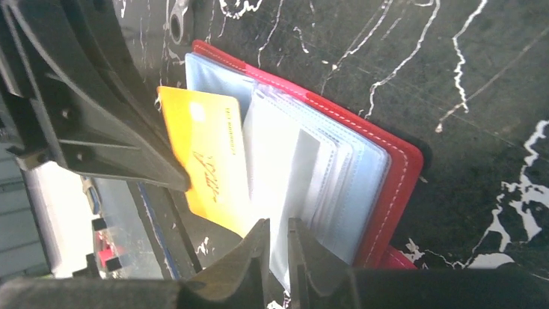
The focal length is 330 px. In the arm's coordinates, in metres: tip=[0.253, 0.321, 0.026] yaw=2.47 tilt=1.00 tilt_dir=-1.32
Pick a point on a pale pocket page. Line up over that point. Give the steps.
Pale pocket page: pixel (277, 161)
Spot straight below the gripper: (285, 222)
Offset right in the image ≈ -0.008 m
Offset up in the image ≈ 0.027 m
Image right, in the arm's axes = (cos(yaw), sin(yaw)) = (cos(2.47), sin(2.47)) = (-0.783, 0.622)
Image up, in the arm's axes = (-sin(yaw), cos(yaw)) = (-0.622, -0.783)
Move = offset right × image right + offset up × image up = -0.008 × (-0.783, 0.622) + 0.027 × (-0.622, -0.783) = (-0.011, -0.026) m
New position = tip + move = (0.253, 0.321) + (-0.011, -0.026) = (0.242, 0.295) m
Distance to move = √((-0.011)² + (-0.026)²) = 0.028 m
Lined up before the move (within 0.02 m)? 0.028 ≥ 0.02, so no
